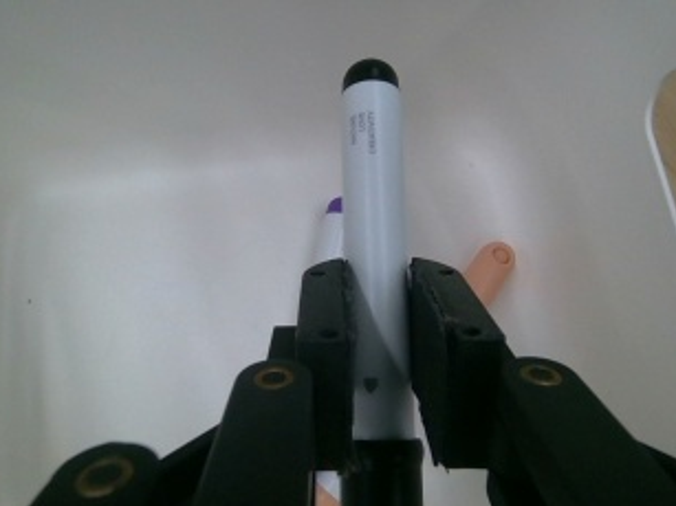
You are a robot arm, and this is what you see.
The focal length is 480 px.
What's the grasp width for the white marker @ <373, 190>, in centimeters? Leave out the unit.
1.3
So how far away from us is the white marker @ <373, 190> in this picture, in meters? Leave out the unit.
0.109
